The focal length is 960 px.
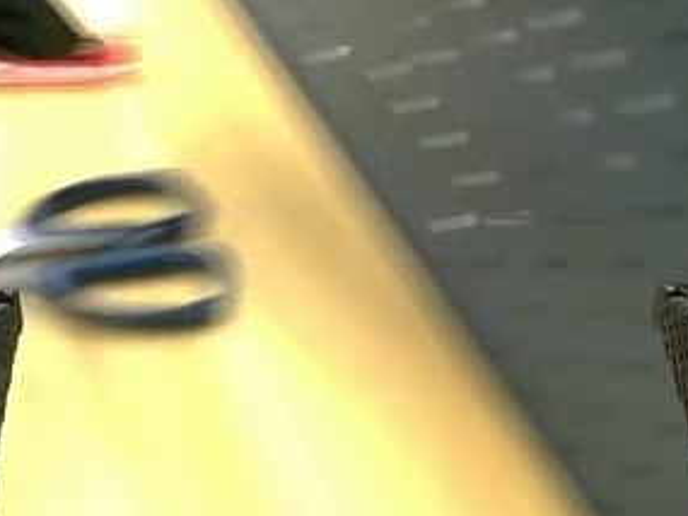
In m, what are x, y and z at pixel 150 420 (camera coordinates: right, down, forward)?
(-0.068, 0.058, 0.334)

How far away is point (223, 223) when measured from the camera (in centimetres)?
41.5

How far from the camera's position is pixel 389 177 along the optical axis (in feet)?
1.416

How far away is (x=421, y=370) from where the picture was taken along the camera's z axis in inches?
15.22

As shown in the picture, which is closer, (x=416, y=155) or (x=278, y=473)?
(x=278, y=473)

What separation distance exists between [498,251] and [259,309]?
0.317ft

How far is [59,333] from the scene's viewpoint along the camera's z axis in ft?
1.141

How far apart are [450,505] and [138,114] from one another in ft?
0.767

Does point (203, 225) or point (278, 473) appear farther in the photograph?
point (203, 225)

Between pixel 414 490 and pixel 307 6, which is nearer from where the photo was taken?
pixel 414 490

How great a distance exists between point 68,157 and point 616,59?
24.0cm

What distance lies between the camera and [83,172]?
414mm

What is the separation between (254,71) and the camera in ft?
1.649

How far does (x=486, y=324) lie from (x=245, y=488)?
123 mm

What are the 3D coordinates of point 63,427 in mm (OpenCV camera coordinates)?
(-96, 59, 321)

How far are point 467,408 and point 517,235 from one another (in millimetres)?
71

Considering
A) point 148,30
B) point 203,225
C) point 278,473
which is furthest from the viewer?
point 148,30

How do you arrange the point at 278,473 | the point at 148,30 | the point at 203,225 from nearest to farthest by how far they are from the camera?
the point at 278,473
the point at 203,225
the point at 148,30

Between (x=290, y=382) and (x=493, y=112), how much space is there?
4.98 inches

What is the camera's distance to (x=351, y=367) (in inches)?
14.85

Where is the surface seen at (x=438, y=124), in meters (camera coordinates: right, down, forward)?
(0.038, -0.055, 0.393)

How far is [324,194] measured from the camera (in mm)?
447

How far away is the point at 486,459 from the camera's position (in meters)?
0.364
